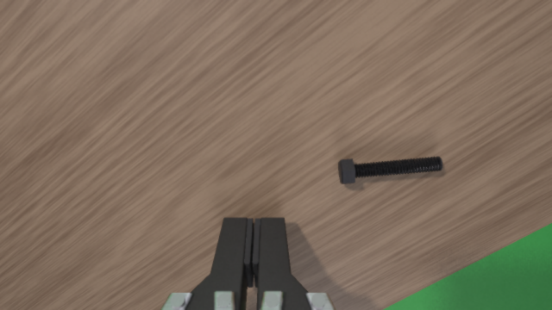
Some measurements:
1. How far is the bolt near column 386, row 168 to the spot at pixel column 430, row 186? Give it in centimetres.
2.5
2. how far the spot at pixel column 254, row 213 from the spot at pixel column 385, row 28
Give it in centimetres.
8.9
3. What depth would a depth sensor at the camera report for the bolt near column 386, row 168? Give it in centimetres.
12.8
4. depth from camera for the spot at pixel column 254, row 213
Give it in centimetres.
14.4
5. Which is the closer of the two, the spot at pixel column 207, row 37 or the spot at pixel column 77, row 220?
spot at pixel column 207, row 37
